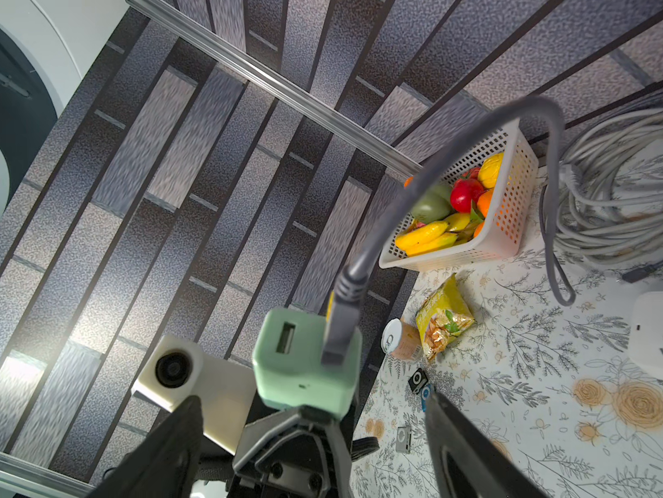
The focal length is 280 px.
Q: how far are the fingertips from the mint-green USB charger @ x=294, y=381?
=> 1.2cm.
